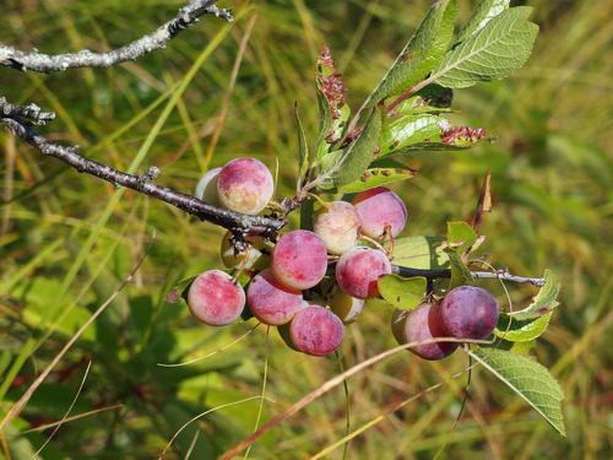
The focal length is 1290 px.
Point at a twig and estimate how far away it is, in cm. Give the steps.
Pixel: (473, 274)
Edge pixels: (391, 269), (543, 280)
Span in pixels = √((543 − 391)² + (280 − 269)²) = 152 px
Real span ≈ 5.7 cm
Distance = focal length × real span ÷ span in pixels = 1290 × 5.7 ÷ 152 = 48.4 cm
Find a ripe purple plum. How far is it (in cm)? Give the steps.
Pixel: (422, 331)
Edge pixels: (396, 310), (450, 353)
Span in pixels = √((450 − 396)² + (353 − 310)²) = 69 px
Real span ≈ 2.5 cm
Distance = focal length × real span ÷ span in pixels = 1290 × 2.5 ÷ 69 = 46.7 cm
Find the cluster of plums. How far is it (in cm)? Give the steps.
Pixel: (309, 277)
Edge pixels: (196, 194), (493, 326)
Span in pixels = √((493 − 196)² + (326 − 194)²) = 325 px
Real span ≈ 11.8 cm
Distance = focal length × real span ÷ span in pixels = 1290 × 11.8 ÷ 325 = 46.8 cm
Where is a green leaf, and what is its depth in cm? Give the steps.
Pixel: (330, 103)
Edge pixels: (326, 47), (327, 151)
Span in pixels = √((327 − 326)² + (151 − 47)²) = 104 px
Real span ≈ 3.9 cm
Distance = focal length × real span ÷ span in pixels = 1290 × 3.9 ÷ 104 = 48.4 cm
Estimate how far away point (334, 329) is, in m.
0.467
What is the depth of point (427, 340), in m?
0.466
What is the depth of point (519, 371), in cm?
48.3
